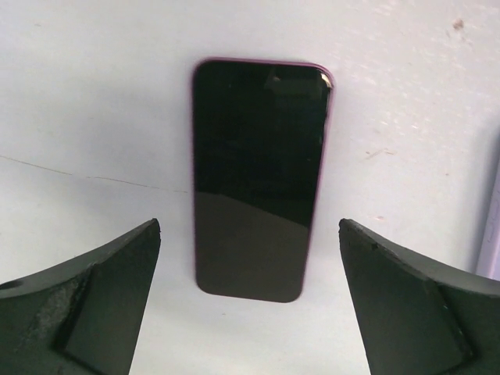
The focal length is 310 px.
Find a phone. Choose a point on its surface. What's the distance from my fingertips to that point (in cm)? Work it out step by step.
Where the fingertips would meet: at (248, 226), depth: about 14.9 cm
Phone: at (261, 111), depth: about 16.0 cm
Forward = object depth - fingertip depth = 16.0 - 14.9 = 1.1 cm
Right of the fingertips: about 0.6 cm
Down from the fingertips: about -5.9 cm
Straight-line distance = sqrt(forward^2 + right^2 + down^2) = sqrt(1.1^2 + 0.6^2 + (-5.9)^2) = 6.0 cm
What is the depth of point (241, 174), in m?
0.174
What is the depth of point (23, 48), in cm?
16.3
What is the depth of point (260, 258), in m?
0.193
